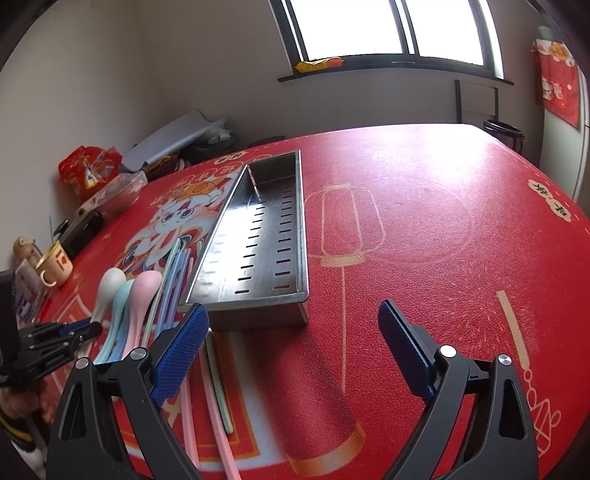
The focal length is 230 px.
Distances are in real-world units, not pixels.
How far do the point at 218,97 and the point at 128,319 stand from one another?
1335mm

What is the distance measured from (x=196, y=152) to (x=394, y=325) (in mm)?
1155

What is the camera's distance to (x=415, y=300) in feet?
0.49

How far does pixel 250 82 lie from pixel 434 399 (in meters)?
1.39

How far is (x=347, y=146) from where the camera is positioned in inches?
16.82

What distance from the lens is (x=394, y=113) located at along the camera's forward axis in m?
1.02

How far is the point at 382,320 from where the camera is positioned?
0.344 feet

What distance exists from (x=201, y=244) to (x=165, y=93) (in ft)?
4.75

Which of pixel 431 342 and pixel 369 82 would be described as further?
pixel 369 82

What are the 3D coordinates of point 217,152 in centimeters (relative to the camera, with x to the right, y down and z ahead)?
(-37.2, -47.3, 104.5)

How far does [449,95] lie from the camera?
2.816ft

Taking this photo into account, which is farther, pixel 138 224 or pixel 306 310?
pixel 138 224

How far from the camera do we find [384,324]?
103 millimetres

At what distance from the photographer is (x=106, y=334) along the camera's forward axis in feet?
0.64

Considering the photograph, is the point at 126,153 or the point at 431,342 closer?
the point at 431,342

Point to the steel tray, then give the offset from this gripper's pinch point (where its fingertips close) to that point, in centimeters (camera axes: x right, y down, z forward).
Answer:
(257,236), offset (-3.9, -4.8, 13.2)

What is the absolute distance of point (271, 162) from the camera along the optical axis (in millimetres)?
352

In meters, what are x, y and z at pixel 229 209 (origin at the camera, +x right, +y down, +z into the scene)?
(-0.072, -0.042, 0.261)
